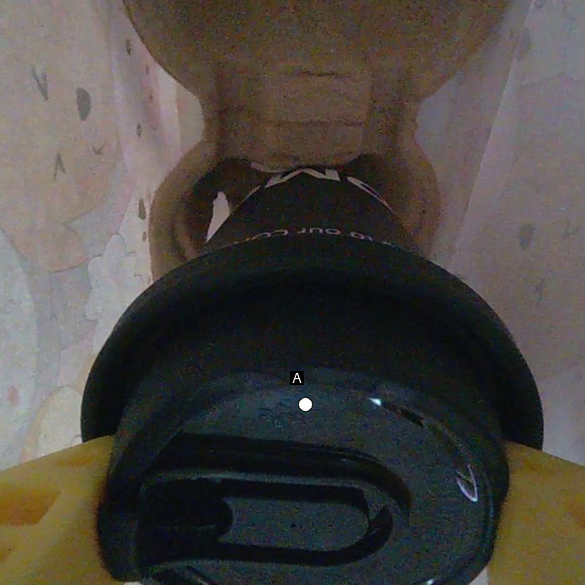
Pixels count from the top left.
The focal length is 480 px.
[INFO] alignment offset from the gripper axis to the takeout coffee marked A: Left 0.001 m, up 0.029 m
